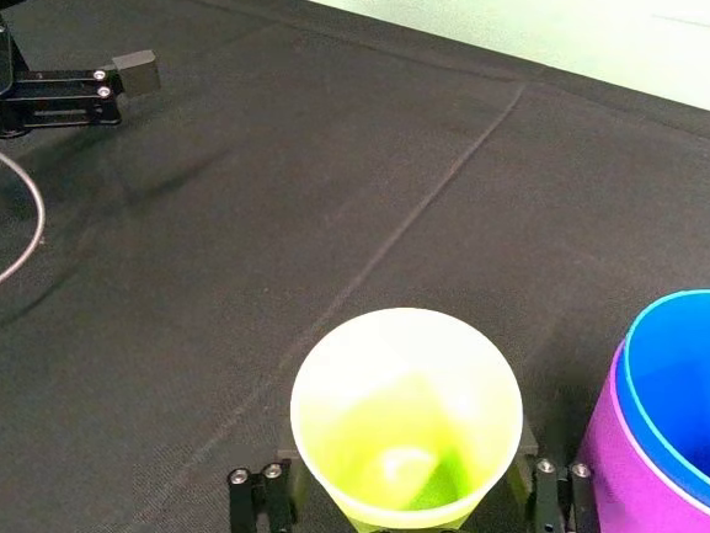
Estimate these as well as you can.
camera-to-point at [343, 197] distance: 12 in
farther object (the point at [3, 447] | the point at [331, 227]): The point at [331, 227]
the point at [551, 169] observed depth: 12 in
the point at [324, 296] z distance from camera: 10 in
direct distance the point at [631, 230]–the point at [331, 227]: 7 in
the point at [631, 230] depth: 11 in
